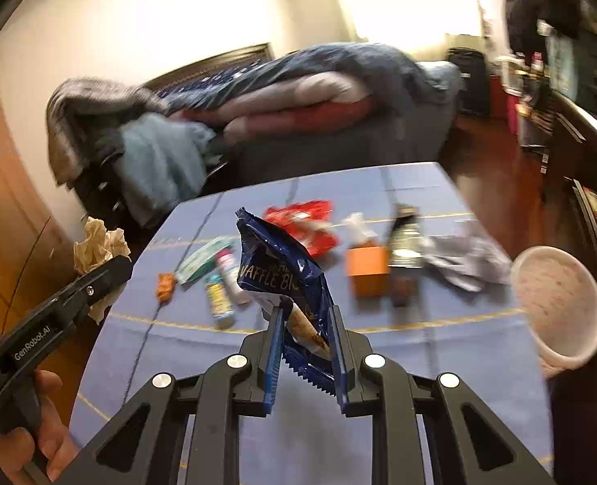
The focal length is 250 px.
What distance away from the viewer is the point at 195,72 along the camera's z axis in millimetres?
1842

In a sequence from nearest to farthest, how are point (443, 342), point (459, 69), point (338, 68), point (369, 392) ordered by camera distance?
point (369, 392), point (443, 342), point (338, 68), point (459, 69)

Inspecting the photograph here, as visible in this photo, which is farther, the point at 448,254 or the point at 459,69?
the point at 459,69

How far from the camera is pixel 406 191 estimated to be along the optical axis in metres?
0.351

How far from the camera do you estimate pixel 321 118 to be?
1.868ft

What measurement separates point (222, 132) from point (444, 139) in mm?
1225

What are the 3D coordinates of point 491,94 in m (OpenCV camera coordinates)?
(1.887, -1.487, 1.569)

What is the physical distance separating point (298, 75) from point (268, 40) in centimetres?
270.7

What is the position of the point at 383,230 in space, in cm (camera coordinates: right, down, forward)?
(10.6, -1.5, 29.9)

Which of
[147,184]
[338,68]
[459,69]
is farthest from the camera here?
[459,69]

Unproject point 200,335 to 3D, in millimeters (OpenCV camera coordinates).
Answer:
(-111, 104, 252)

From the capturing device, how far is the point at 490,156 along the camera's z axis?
127.2cm

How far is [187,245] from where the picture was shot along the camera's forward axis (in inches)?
15.64

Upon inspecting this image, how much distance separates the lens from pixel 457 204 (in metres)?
0.300

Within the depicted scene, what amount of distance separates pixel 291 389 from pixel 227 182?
2.791 ft

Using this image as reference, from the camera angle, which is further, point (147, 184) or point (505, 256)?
point (147, 184)

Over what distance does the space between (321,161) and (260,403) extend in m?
0.664

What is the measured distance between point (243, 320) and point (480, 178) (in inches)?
59.04

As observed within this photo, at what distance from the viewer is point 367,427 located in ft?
0.479

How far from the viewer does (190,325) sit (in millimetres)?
266

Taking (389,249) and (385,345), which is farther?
(389,249)

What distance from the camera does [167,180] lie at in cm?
66.7

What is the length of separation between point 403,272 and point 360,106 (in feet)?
1.560
